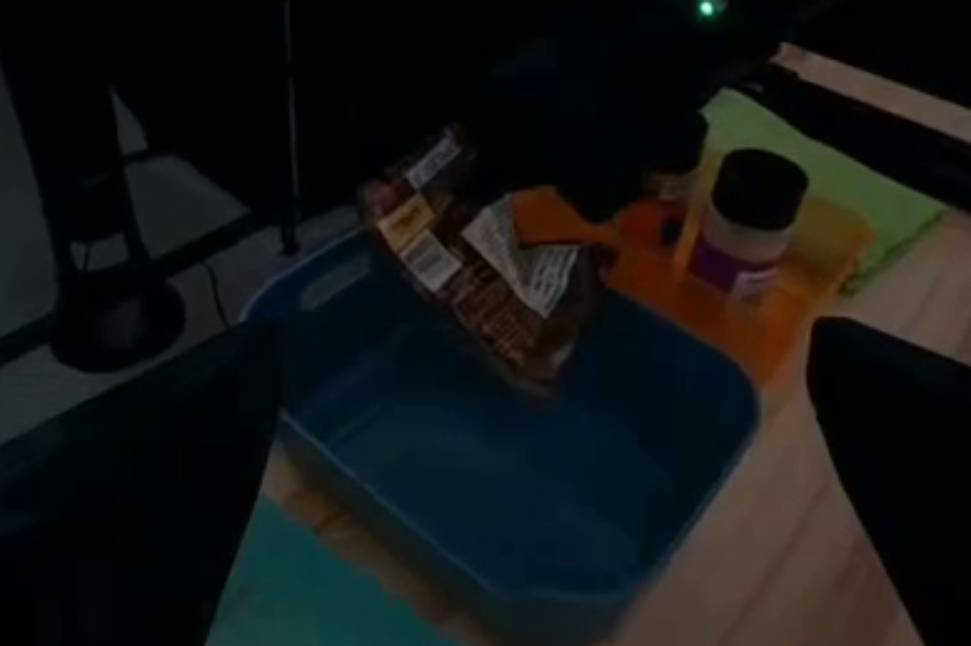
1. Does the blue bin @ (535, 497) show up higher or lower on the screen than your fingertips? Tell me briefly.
The blue bin @ (535, 497) is lower in the picture.
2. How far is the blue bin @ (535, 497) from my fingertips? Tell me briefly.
roughly 0.299m
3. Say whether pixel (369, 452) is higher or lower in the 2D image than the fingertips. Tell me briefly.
Pixel (369, 452) is lower in the 2D image.
